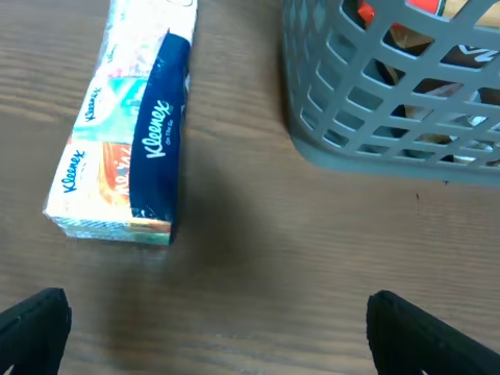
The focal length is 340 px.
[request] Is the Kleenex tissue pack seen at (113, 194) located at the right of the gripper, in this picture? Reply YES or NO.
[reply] NO
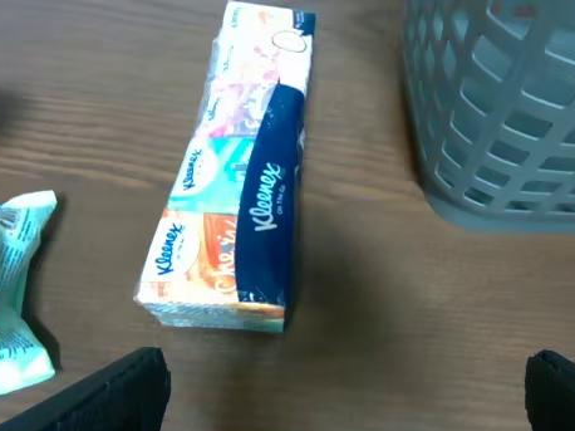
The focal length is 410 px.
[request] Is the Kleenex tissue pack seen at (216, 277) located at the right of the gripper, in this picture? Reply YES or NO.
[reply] NO
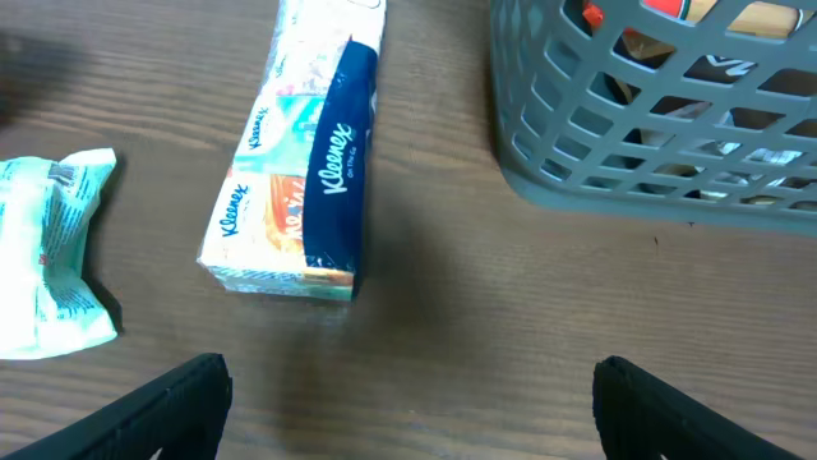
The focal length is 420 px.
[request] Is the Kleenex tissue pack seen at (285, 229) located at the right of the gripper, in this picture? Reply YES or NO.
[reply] NO
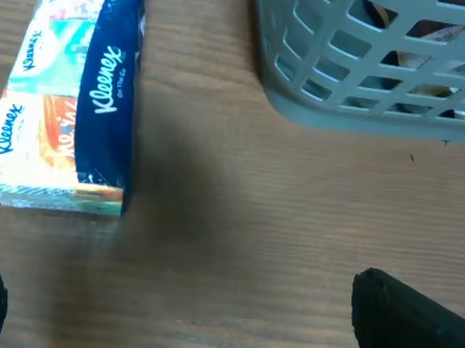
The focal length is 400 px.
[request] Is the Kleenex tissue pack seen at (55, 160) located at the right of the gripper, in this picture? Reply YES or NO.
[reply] NO
